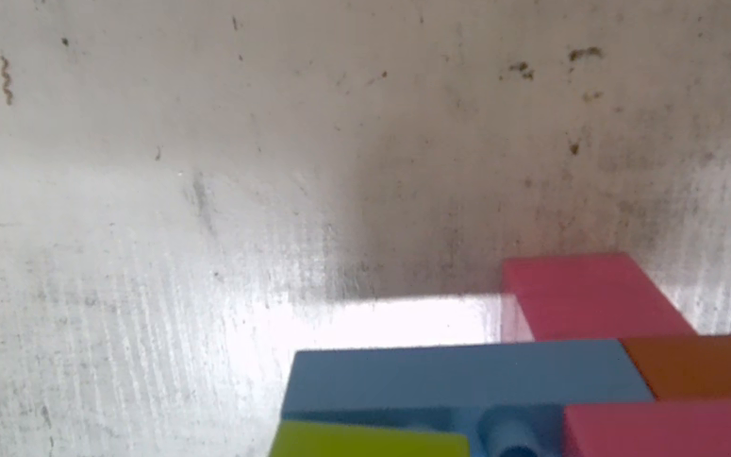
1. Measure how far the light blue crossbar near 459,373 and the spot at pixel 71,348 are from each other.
~111 mm
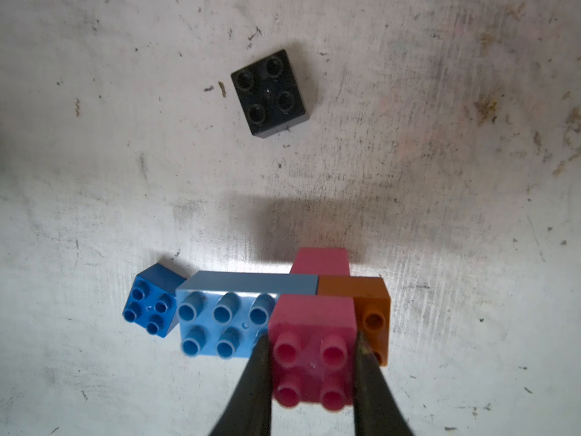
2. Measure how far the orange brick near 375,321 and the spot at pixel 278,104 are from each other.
~107 mm
